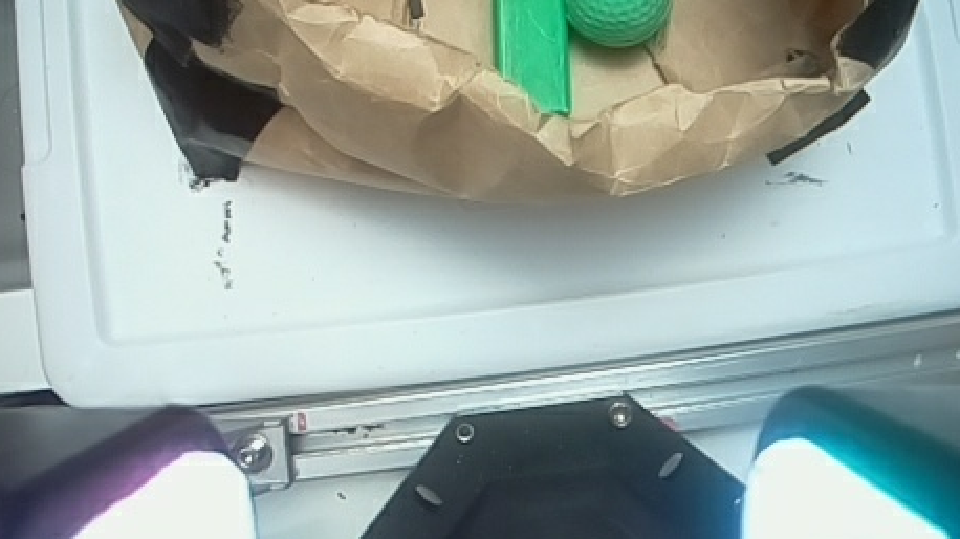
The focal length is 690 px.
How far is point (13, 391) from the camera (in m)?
0.306
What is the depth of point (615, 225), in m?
0.291
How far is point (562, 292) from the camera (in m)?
0.290
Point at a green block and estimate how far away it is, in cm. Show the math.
Pixel: (529, 32)
Edge pixels: (493, 42), (568, 39)
Span in pixels = √((568 - 493)² + (42 - 39)²) = 75 px
Actual span ≈ 3.1 cm
Depth = focal length × actual span / span in pixels = 690 × 3.1 / 75 = 28.5 cm
